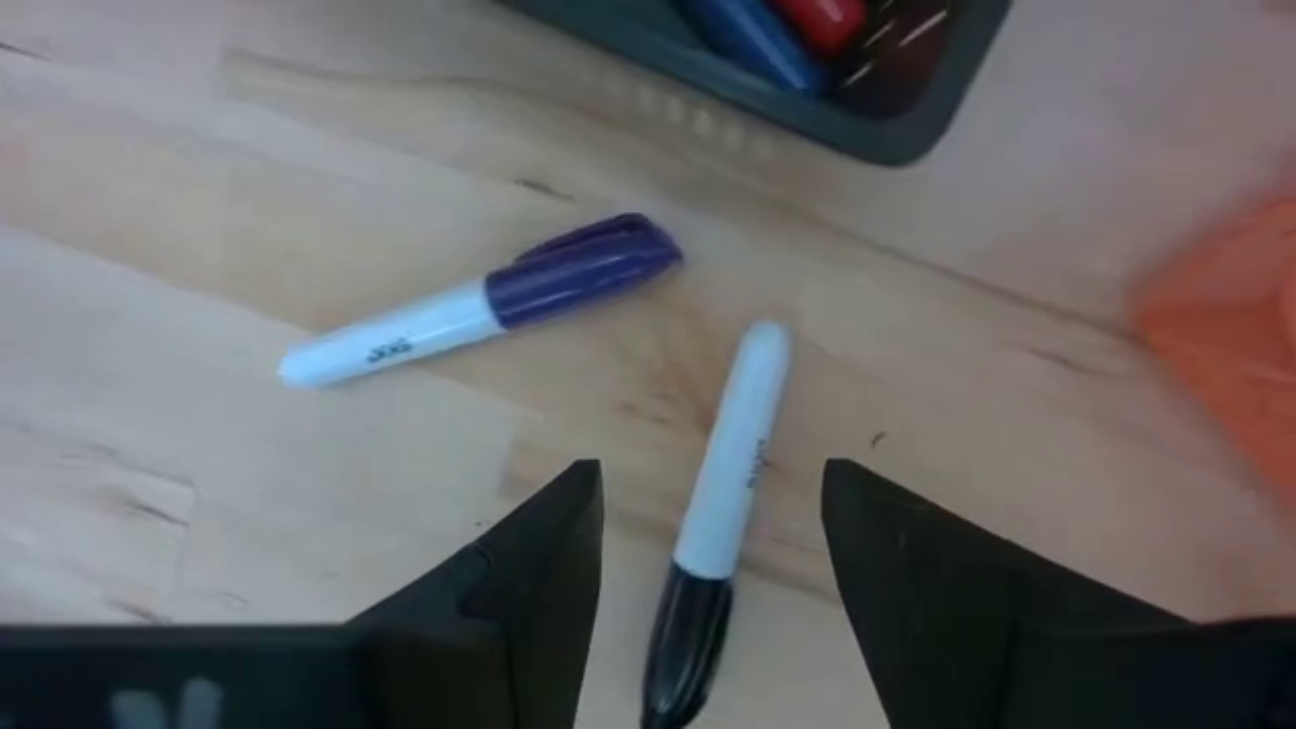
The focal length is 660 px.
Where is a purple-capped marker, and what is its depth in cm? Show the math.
Position in the image: (610, 256)
Edges: (468, 281), (489, 336)
Size in the image = √((489 − 468)² + (336 − 281)²) = 59 px
True size ≈ 1.2 cm
Distance = focal length × true size ÷ size in the image = 660 × 1.2 ÷ 59 = 13.4 cm
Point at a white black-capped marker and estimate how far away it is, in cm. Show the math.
Position in the image: (685, 646)
Edges: (685, 520), (744, 534)
Size in the image = √((744 − 685)² + (534 − 520)²) = 61 px
True size ≈ 1.2 cm
Distance = focal length × true size ÷ size in the image = 660 × 1.2 ÷ 61 = 13.0 cm
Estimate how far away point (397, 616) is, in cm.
5.8
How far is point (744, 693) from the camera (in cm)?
14.2
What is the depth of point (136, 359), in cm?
15.4
